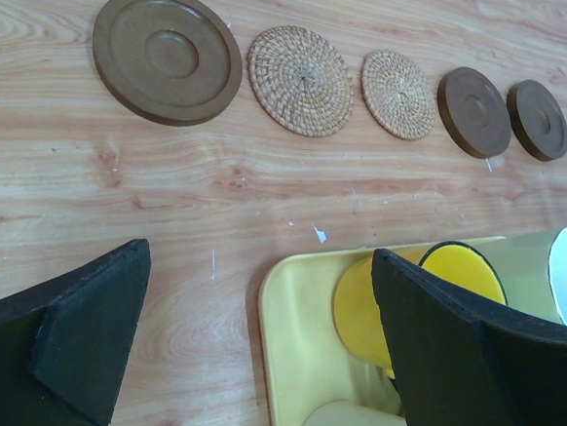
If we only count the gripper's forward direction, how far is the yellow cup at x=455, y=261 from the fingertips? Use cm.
5.6cm
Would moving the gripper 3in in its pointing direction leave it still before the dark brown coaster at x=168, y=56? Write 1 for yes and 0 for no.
1
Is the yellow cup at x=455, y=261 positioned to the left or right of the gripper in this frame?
right
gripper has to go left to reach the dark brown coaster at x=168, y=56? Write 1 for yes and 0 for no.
1
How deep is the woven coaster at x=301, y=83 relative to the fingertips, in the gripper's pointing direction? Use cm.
21.4cm
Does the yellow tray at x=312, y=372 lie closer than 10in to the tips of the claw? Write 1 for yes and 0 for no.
1
